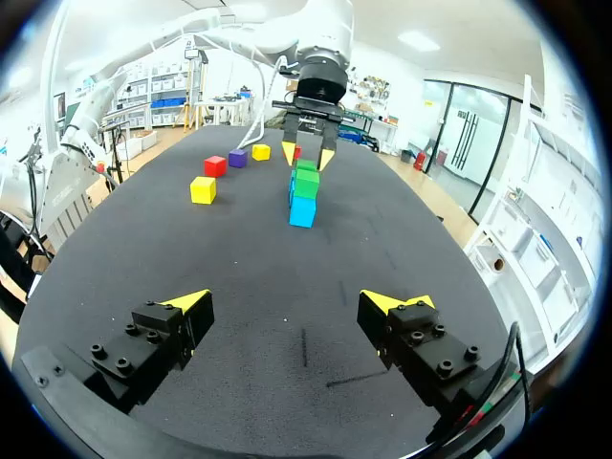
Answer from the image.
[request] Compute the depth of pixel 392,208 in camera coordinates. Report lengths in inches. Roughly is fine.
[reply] 14 in
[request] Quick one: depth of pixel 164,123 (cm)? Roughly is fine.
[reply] 360 cm
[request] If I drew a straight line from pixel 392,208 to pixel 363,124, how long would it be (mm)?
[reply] 4418 mm
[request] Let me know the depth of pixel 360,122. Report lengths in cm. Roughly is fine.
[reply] 394 cm
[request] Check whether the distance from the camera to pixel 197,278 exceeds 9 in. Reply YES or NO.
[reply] NO
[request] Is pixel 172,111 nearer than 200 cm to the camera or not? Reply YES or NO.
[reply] NO
